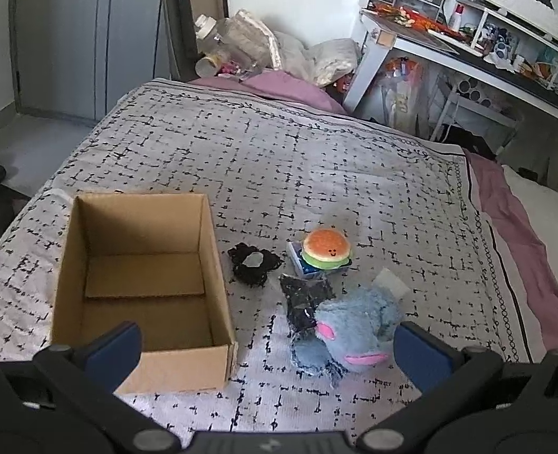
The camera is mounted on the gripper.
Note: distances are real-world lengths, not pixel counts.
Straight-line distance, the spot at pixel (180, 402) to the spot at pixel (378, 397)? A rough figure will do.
They're about 8 in apart.
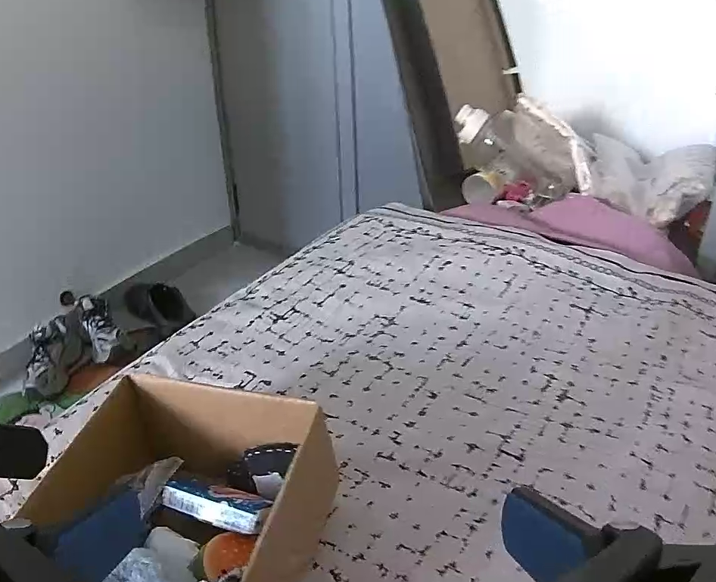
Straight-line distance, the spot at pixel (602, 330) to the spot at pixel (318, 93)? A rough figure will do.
They're about 45 in apart.
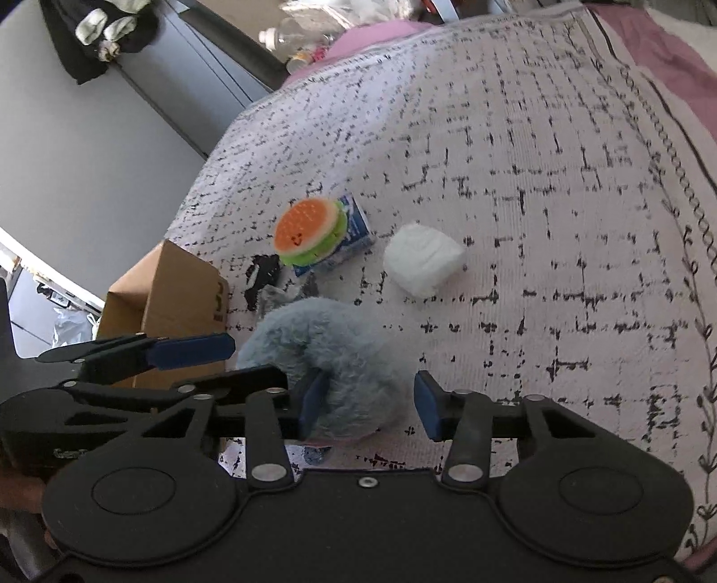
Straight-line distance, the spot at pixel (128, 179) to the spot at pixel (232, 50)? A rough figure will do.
They're about 36 in apart.
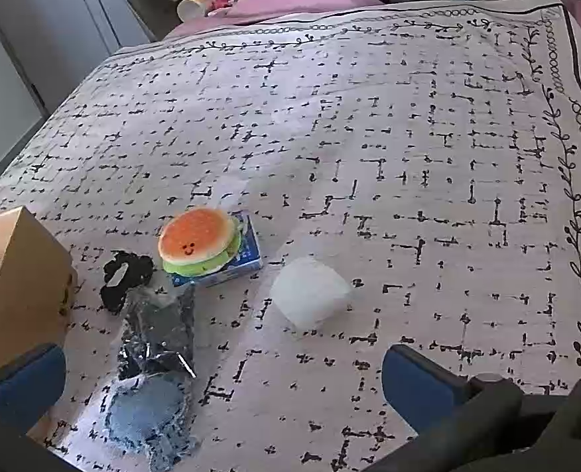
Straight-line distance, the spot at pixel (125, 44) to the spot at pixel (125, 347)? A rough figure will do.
They're about 53 in apart.
